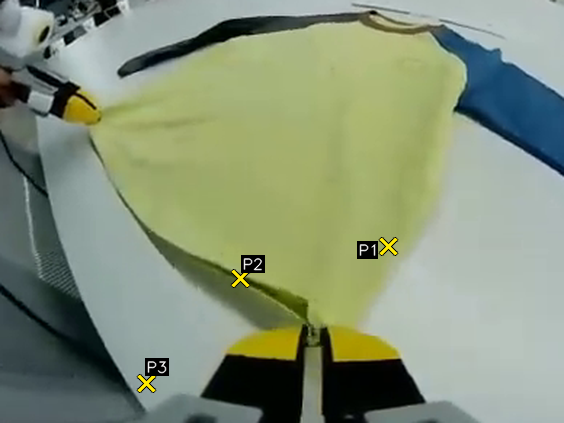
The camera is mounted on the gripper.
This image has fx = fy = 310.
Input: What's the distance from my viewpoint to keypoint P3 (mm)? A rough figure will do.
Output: In camera coordinates, keypoint P3 has a depth of 133 mm.
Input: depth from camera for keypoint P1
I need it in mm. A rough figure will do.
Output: Keypoint P1 appears at a camera distance of 158 mm.
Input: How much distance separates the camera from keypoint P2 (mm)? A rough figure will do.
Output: The depth of keypoint P2 is 169 mm.
